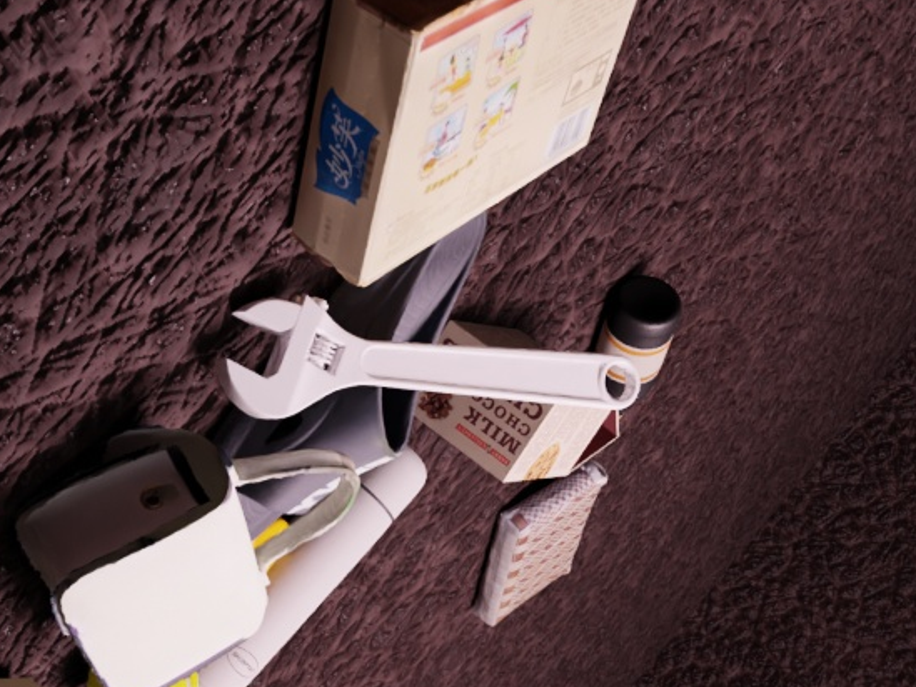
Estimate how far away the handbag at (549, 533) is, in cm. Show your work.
Opposite edges: (597, 463), (487, 624)
Actual size across the view ≈ 19.6 cm
Size in pixels = √((597 - 487)² + (624 - 463)²) = 195 px
Focal length ≈ 1530 px
Distance = focal length · actual size / size in pixels = 1530 · 19.6 / 195 = 153.8 cm
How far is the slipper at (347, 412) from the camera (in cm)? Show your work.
Opposite edges: (486, 226), (241, 492)
Actual size across the view ≈ 21.2 cm
Size in pixels = √((486 - 241)² + (492 - 226)²) = 362 px
Distance = focal length · actual size / size in pixels = 1530 · 21.2 / 362 = 89.6 cm
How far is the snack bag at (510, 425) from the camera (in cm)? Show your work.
Opposite edges: (447, 323), (606, 445)
Actual size across the view ≈ 14.7 cm
Size in pixels = √((606 - 447)² + (445 - 323)²) = 200 px
Distance = focal length · actual size / size in pixels = 1530 · 14.7 / 200 = 112.5 cm
